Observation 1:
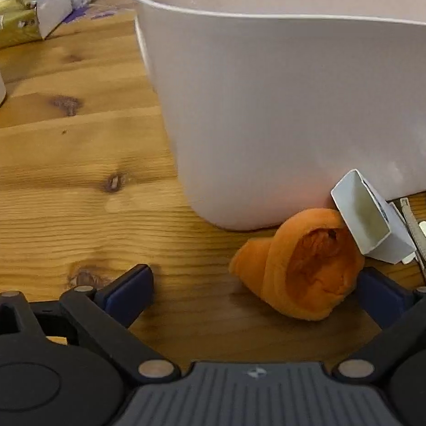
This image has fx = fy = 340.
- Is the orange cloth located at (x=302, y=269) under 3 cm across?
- Nope
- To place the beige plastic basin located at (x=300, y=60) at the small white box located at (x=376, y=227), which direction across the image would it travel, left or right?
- Right
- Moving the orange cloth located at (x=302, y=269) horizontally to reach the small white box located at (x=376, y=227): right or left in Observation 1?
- Right
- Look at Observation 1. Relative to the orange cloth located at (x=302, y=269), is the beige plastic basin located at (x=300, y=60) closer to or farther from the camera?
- Closer
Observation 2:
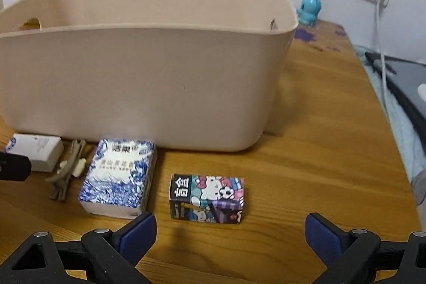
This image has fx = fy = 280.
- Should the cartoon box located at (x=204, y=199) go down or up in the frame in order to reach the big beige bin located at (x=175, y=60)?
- Up
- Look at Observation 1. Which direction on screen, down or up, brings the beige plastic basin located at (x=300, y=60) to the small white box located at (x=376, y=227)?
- Down
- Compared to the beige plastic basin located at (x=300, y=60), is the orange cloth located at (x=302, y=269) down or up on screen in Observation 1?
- Down
